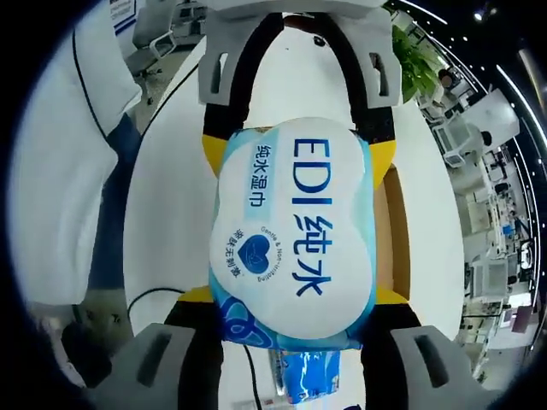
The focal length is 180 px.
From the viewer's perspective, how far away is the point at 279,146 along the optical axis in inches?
3.52

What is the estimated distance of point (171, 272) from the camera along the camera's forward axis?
0.24 metres

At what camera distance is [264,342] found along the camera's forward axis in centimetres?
6.7

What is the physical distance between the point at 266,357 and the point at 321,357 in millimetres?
101

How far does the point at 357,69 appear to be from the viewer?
7.3cm

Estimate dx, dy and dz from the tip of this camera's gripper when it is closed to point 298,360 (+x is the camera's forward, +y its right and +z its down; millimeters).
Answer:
(70, 9, 171)

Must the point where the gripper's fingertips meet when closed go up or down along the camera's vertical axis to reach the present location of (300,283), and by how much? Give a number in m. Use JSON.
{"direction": "up", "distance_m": 0.025}

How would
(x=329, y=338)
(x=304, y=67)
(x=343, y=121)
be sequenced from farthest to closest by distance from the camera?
(x=304, y=67)
(x=343, y=121)
(x=329, y=338)

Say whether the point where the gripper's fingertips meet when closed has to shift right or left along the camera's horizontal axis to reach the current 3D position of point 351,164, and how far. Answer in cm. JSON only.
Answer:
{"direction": "right", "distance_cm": 2.1}

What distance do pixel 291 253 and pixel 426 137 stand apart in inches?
38.93

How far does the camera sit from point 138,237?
0.775 feet

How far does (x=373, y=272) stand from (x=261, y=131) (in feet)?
0.31

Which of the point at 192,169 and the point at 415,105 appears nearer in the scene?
the point at 192,169

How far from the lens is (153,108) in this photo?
1.07 metres

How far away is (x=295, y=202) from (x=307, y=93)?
19.36 inches

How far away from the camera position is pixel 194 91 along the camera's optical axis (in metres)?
0.34

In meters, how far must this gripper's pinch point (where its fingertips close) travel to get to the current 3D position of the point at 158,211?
0.27

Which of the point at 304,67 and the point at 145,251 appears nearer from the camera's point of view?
the point at 145,251

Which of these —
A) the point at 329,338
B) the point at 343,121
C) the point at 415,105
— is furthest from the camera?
the point at 415,105

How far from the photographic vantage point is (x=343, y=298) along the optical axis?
64 mm

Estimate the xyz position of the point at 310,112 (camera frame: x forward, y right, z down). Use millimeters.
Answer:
(419, 66, -249)

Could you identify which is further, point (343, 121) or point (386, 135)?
point (343, 121)

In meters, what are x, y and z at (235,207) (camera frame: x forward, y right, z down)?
(0.082, -0.023, 0.000)

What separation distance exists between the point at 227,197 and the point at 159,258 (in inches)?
10.04

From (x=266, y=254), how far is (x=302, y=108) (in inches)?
17.44

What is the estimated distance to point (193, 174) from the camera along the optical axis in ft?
0.96

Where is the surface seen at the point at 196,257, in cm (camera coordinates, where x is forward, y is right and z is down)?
(26.0, -14.4, 8.0)
